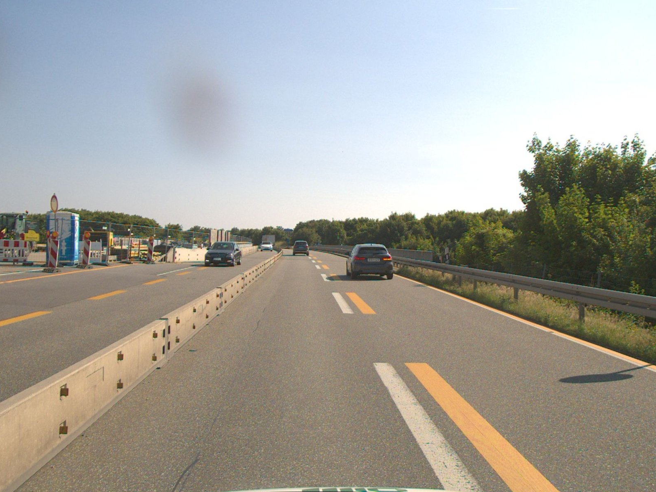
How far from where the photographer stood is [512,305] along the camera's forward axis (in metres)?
16.3

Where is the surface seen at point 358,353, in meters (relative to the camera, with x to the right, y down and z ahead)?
(0.43, 1.45, 9.40)

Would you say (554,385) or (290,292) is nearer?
(554,385)

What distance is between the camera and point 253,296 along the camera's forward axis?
61.3 ft

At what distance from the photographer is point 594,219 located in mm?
22400

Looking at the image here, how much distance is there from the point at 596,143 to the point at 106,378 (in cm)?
2566

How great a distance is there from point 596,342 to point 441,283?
13623 millimetres

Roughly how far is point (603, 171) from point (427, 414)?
22.5 m

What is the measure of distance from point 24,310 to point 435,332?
8704mm

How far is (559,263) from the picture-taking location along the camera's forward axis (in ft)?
75.0

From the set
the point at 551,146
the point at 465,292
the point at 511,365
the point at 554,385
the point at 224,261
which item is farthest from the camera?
the point at 224,261

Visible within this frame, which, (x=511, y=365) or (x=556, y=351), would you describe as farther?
(x=556, y=351)

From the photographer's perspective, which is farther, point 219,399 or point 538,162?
point 538,162

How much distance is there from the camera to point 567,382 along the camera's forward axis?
7.63 metres

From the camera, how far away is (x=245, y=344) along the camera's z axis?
10.2 meters

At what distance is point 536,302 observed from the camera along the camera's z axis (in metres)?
15.9

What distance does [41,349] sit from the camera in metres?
9.22

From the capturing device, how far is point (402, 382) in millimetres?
7576

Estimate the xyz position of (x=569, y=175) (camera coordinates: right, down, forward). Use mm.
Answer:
(9429, -2613, 25940)

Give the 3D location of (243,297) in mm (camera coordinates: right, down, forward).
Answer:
(-2393, 1375, 18750)

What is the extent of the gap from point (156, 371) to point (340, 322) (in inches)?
226

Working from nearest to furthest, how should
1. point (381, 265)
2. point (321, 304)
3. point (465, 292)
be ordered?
point (321, 304) → point (465, 292) → point (381, 265)

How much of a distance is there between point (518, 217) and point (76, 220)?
19.9m
